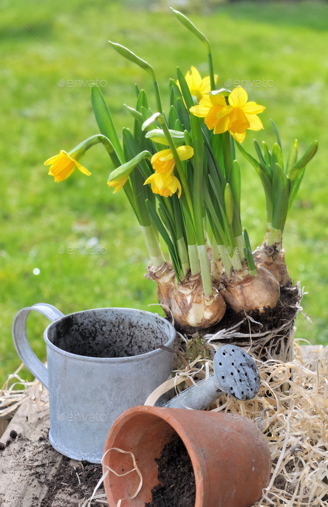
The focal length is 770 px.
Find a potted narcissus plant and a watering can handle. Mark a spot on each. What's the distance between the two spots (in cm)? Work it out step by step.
Potted narcissus plant: pixel (204, 204), depth: about 66.5 cm
Watering can handle: pixel (24, 342), depth: about 68.0 cm
Gap across the image: about 19.9 cm
Depth gap = 68.0 - 66.5 = 1.5 cm
Straight-line distance = sqrt(gap across the image^2 + depth gap^2) = sqrt(19.9^2 + 1.5^2) = 20.0 cm
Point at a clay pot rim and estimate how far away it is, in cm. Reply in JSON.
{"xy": [177, 429], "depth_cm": 53.3}
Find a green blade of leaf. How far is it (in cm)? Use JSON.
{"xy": [164, 237], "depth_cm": 67.0}
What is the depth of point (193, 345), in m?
0.67
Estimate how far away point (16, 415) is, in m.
0.70
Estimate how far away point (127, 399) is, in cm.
60.4
